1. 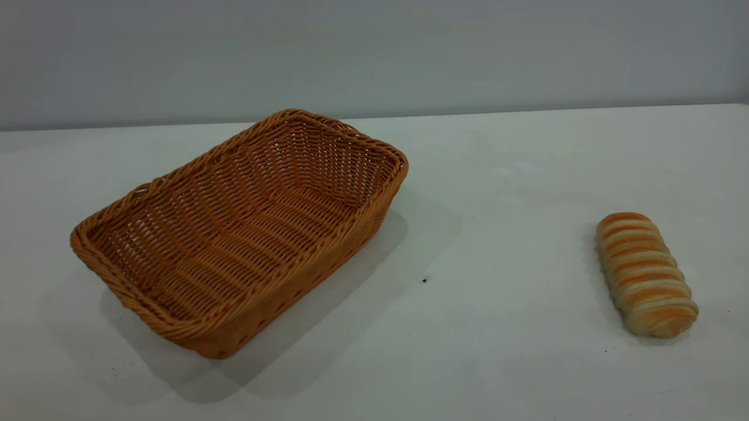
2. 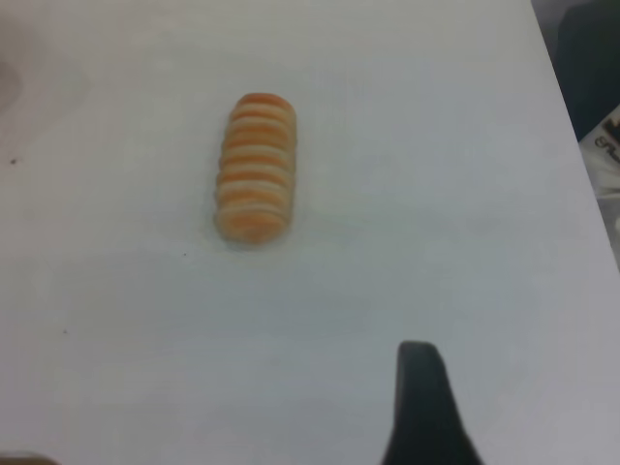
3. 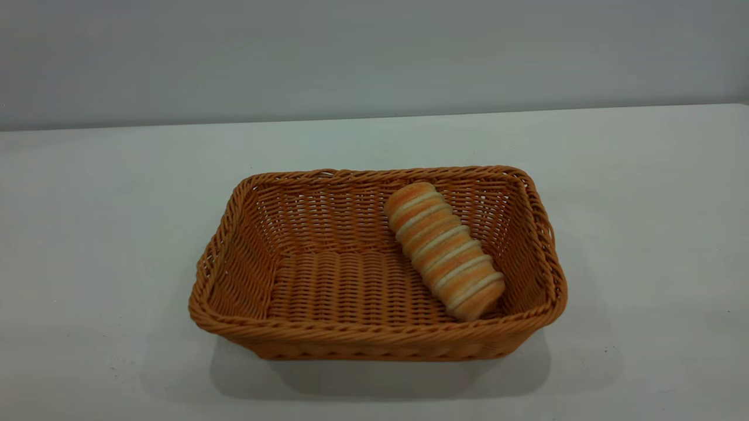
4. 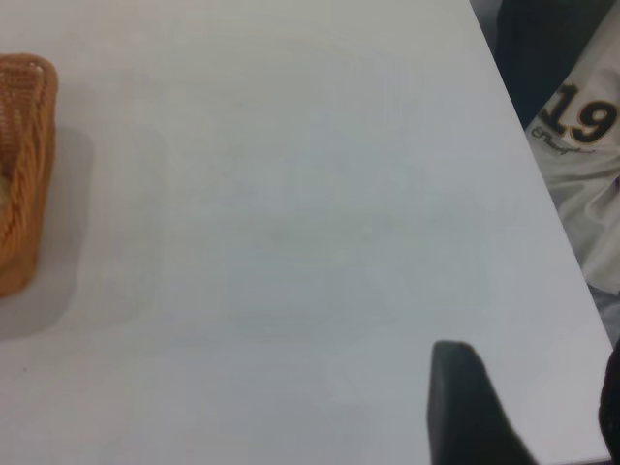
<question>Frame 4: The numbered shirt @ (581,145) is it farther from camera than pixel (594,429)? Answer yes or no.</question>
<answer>yes</answer>
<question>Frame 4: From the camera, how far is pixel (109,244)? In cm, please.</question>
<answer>48.0 cm</answer>
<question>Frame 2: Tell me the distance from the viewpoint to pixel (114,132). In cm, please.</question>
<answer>53.2 cm</answer>
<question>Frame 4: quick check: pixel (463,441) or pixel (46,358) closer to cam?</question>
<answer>pixel (463,441)</answer>
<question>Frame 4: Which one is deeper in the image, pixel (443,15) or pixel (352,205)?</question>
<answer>pixel (443,15)</answer>
